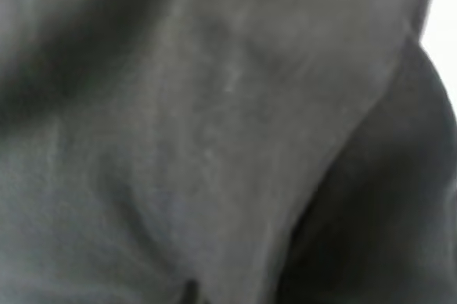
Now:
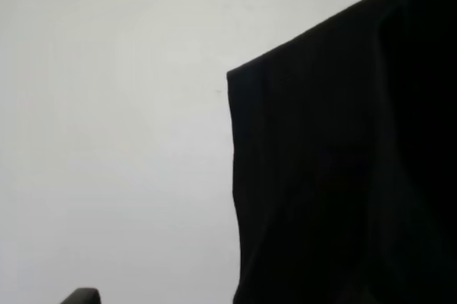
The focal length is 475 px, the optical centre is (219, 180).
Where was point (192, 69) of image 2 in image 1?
out of view
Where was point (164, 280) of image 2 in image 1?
out of view
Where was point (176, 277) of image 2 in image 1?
out of view
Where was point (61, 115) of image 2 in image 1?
out of view
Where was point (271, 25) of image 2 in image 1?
out of view
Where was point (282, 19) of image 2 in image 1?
out of view
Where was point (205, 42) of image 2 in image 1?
out of view
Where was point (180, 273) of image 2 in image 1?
out of view
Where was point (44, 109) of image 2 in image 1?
out of view
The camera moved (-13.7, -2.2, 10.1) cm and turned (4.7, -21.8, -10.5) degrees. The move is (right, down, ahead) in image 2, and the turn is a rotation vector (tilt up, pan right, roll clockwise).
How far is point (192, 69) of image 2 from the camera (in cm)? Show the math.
Same point in image 1: out of view, so can't triangulate
Depth ≈ 24.8 cm
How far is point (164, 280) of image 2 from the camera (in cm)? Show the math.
Same point in image 1: out of view, so can't triangulate
Depth ≈ 26.8 cm
